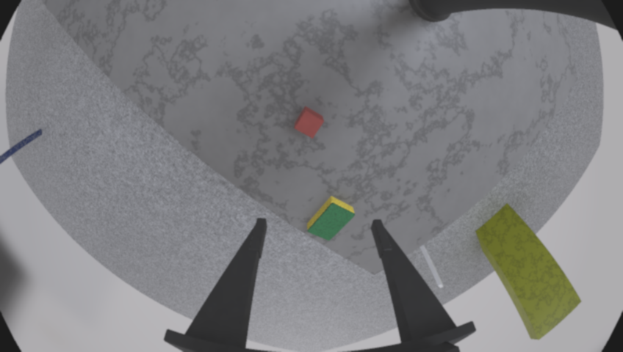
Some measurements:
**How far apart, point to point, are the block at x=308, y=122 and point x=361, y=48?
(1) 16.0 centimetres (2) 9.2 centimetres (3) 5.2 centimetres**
1

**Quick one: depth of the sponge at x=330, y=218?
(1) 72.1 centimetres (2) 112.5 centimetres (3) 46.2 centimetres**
3

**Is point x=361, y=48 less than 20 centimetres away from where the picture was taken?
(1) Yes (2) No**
2

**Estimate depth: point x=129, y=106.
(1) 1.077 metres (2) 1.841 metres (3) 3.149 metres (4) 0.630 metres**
1

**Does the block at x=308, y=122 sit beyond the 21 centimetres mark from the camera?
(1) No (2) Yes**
2

